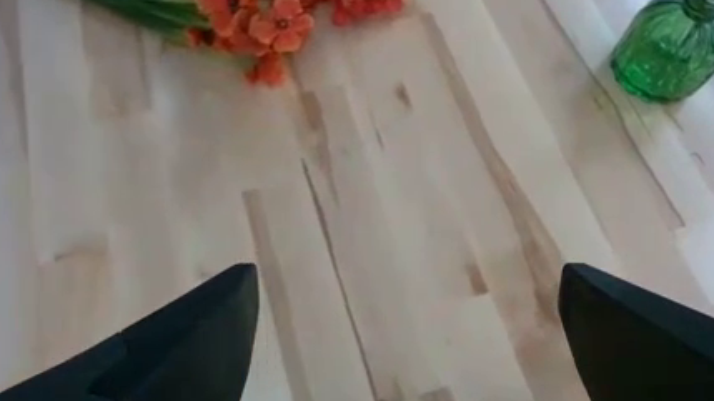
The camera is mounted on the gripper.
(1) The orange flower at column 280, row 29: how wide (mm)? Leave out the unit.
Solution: 36
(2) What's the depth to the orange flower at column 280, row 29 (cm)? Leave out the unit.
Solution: 35.6
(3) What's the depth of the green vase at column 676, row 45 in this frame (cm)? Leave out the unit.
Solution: 35.6
